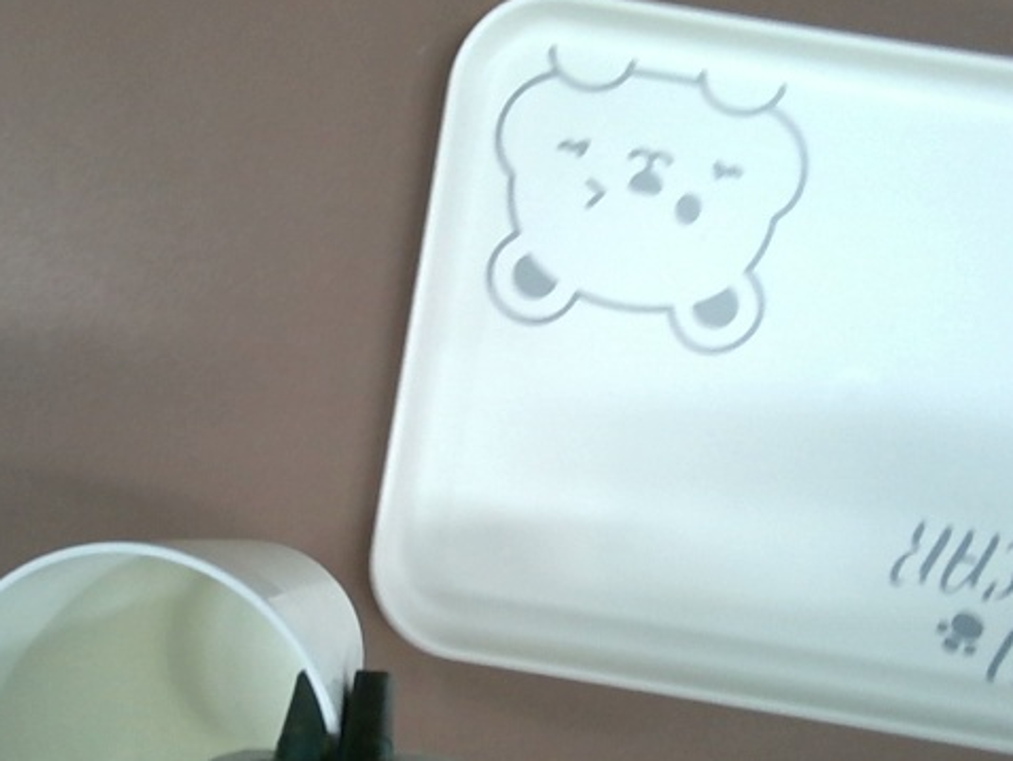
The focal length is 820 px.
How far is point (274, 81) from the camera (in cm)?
27.7
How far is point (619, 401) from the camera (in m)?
0.281
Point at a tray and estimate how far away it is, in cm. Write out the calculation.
Position in the image: (730, 444)
Opposite edges: (711, 698), (817, 30)
Span in pixels = sqrt((817 - 711)**2 + (698 - 30)**2) = 676 px
Real span ~ 22.4 cm
Distance = focal length * real span / span in pixels = 820 * 22.4 / 676 = 27.2 cm
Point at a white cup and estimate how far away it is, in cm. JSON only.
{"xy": [117, 660], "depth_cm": 19.5}
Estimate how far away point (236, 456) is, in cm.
29.1
